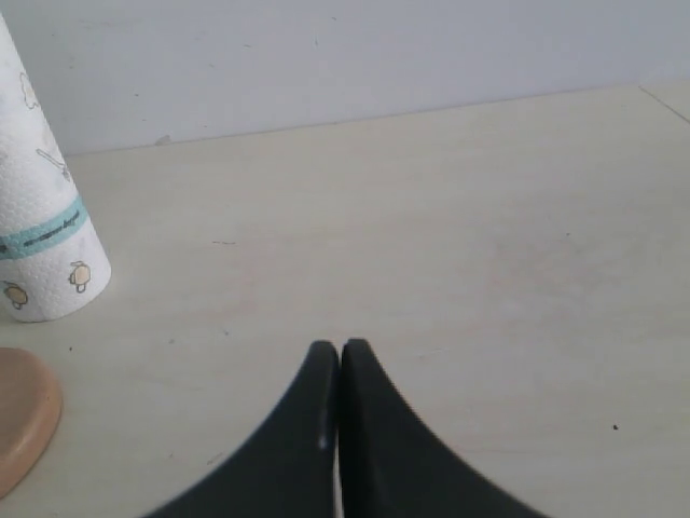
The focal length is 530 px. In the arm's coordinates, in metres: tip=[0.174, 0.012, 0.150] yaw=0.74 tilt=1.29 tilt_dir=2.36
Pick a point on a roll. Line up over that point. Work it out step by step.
Roll: at (38, 227)
Going straight down, the gripper lands: below the picture
Error right in the picture ≈ -0.232 m
Error up in the picture ≈ 0.236 m
Picture right, in the arm's axes = (cos(yaw), sin(yaw)) = (cos(0.74), sin(0.74)) = (0.738, 0.674)
Picture up, in the arm's axes = (-sin(yaw), cos(yaw)) = (-0.674, 0.738)
Move = error right × picture right + error up × picture up = -0.232 × (0.738, 0.674) + 0.236 × (-0.674, 0.738) = (-0.330, 0.018) m
New position = tip + move = (0.174, 0.012) + (-0.330, 0.018) = (-0.156, 0.030) m
Distance to move = √((-0.330)² + 0.018²) = 0.330 m
Already lined up (within 0.02 m)? 0.330 ≥ 0.02, so no
